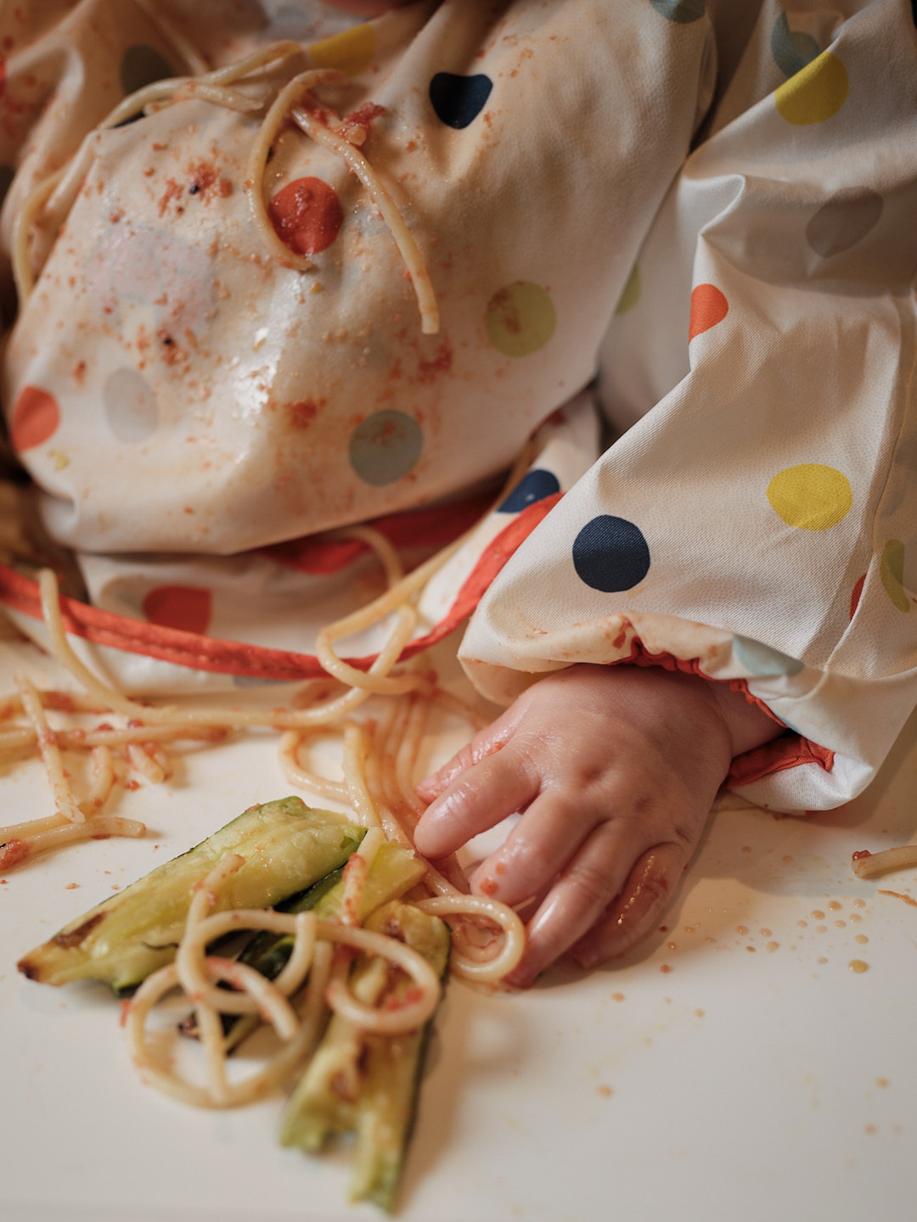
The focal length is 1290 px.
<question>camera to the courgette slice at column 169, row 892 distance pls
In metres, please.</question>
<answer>That's 0.309 m.</answer>
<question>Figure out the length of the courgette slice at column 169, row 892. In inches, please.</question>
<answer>I'd guess 3.3 in.</answer>
